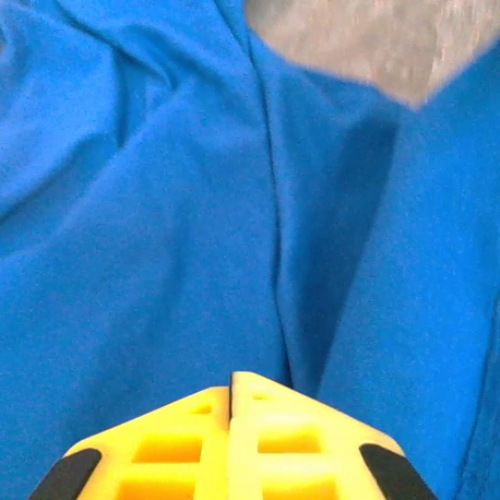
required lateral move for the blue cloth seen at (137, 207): Left
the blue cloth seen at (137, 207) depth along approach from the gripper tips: 6 inches
